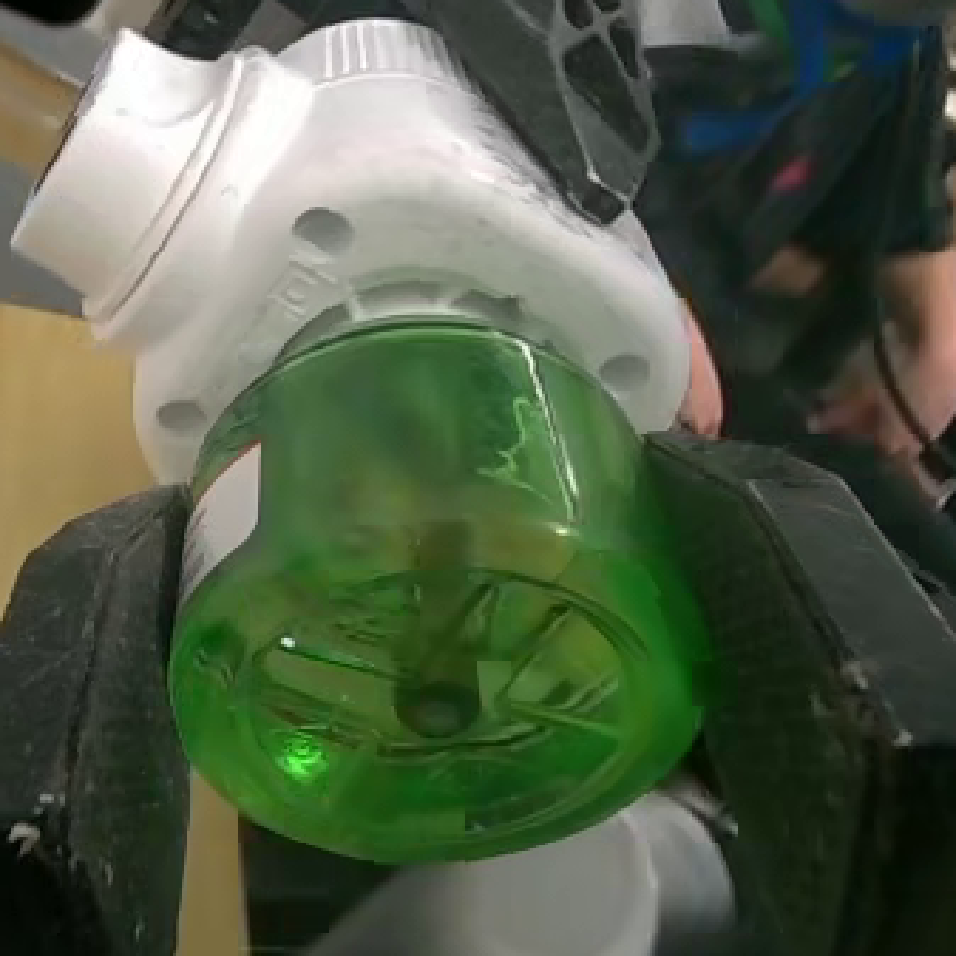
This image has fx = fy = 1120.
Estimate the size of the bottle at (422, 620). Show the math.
True span ≈ 4.7 cm
Opposite edges: (336, 339), (494, 854)
Apparent span = √((494 − 336)² + (854 − 339)²) = 539 px
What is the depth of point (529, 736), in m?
0.092
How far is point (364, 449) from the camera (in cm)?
8.6
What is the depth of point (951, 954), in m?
0.064
